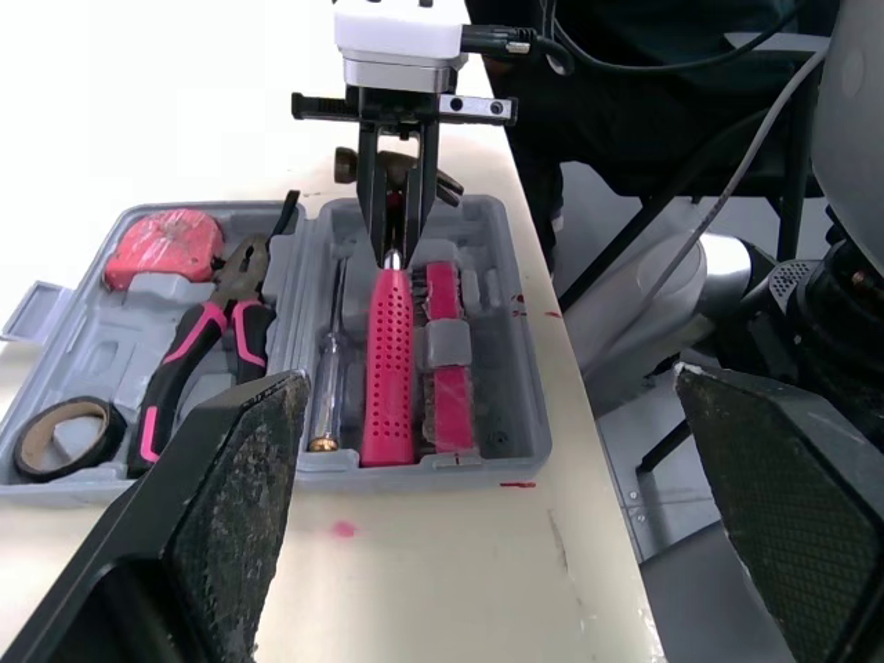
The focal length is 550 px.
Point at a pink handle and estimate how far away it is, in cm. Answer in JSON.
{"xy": [388, 445], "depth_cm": 23.4}
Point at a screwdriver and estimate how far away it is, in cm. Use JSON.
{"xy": [326, 413], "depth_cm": 24.9}
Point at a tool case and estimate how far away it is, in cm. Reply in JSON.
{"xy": [105, 339], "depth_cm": 27.6}
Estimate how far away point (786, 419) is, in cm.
7.2
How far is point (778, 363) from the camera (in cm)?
36.4
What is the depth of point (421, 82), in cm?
20.1
